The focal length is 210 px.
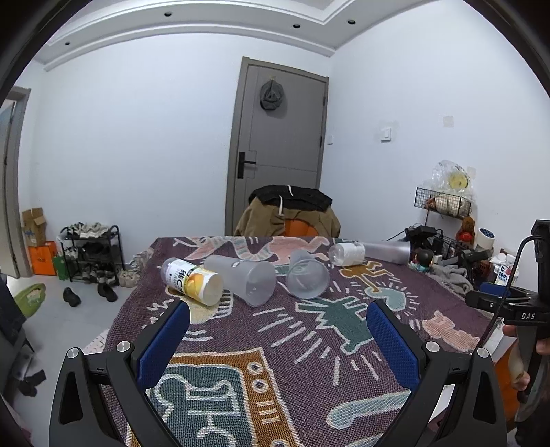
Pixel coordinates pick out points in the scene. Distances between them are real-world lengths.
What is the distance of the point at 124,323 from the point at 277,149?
5.933ft

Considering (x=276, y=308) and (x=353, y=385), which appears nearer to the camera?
(x=353, y=385)

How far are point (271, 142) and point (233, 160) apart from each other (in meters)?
0.370

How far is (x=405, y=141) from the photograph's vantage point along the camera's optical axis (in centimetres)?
99.1

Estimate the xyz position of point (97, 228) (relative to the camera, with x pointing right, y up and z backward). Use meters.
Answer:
(-1.518, 0.092, -1.303)

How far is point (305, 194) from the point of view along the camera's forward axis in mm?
1271

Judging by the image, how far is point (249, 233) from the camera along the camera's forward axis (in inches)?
47.07

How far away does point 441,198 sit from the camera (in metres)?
0.702

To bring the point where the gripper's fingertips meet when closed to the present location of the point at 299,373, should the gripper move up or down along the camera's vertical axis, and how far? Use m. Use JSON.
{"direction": "down", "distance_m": 0.143}

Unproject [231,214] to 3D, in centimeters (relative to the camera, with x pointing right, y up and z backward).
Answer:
(-40.6, 21.7, -183.4)

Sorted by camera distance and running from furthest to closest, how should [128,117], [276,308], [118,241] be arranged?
[118,241]
[128,117]
[276,308]

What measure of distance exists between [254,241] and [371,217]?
1016mm

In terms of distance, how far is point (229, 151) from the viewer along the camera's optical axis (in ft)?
5.425

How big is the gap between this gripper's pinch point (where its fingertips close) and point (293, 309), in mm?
273

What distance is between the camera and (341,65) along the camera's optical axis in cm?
142.2

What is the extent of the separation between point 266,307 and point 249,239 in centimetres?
28.5

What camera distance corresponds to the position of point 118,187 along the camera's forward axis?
141.3 cm

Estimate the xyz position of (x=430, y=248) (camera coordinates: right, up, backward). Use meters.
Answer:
(0.613, -0.038, -0.685)

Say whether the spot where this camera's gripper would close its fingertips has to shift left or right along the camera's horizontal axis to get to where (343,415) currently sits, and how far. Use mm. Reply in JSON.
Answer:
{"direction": "right", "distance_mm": 78}

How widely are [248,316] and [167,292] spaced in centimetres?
17.4

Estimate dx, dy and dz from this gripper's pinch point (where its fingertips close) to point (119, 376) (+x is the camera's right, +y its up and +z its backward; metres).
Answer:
(-0.053, -0.012, 0.085)

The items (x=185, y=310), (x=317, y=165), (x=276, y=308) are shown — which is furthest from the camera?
(x=317, y=165)

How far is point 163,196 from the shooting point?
1.591 m

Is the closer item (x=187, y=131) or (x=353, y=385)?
(x=353, y=385)

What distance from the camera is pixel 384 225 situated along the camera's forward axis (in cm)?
122.2

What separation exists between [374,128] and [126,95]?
2035 mm

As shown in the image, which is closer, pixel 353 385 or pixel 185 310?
pixel 185 310
